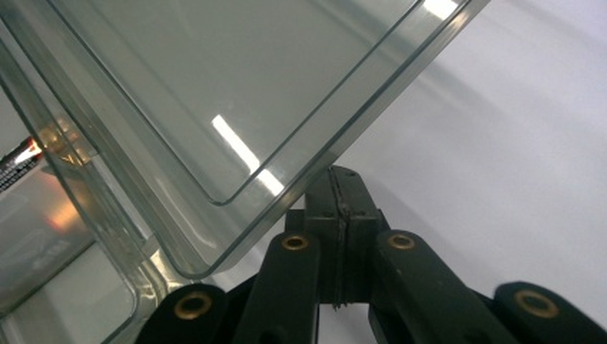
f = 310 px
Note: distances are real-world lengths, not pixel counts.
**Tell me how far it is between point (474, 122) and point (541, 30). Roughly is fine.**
About 52mm

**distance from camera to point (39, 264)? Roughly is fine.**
About 107mm

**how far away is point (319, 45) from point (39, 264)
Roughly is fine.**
About 134mm

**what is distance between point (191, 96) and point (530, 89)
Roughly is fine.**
About 136mm

